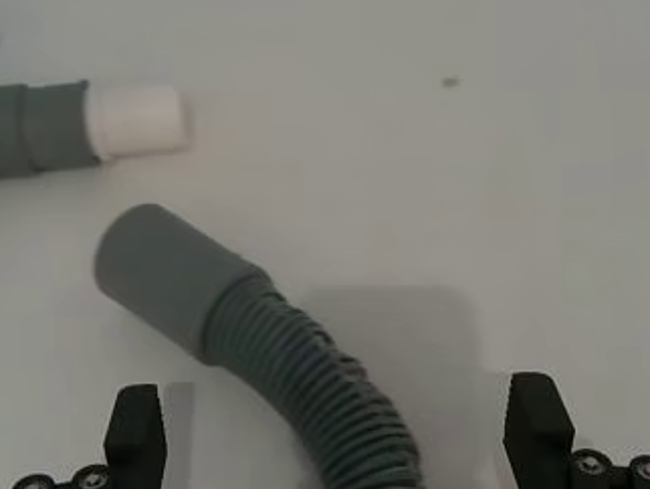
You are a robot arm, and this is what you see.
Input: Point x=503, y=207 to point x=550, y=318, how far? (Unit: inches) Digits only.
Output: 1.5
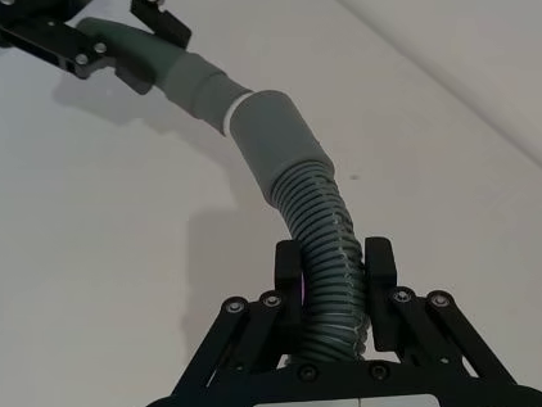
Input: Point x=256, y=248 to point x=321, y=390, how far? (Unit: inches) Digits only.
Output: 9.0
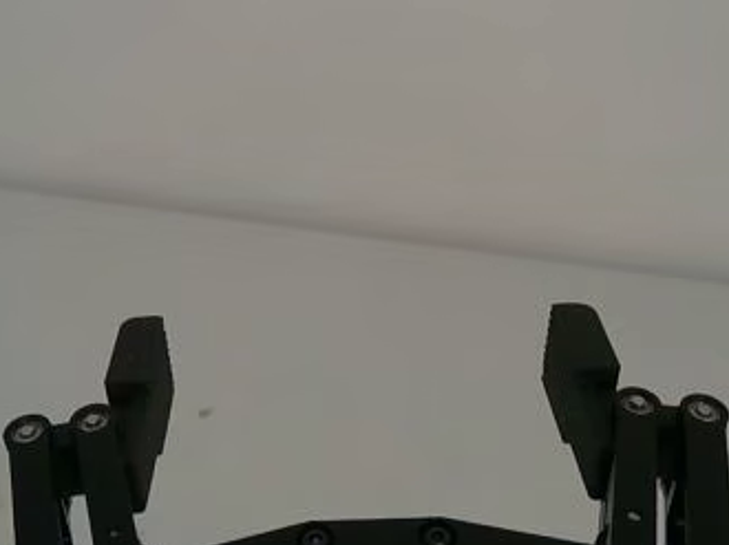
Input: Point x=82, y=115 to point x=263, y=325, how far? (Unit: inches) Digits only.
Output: 6.8
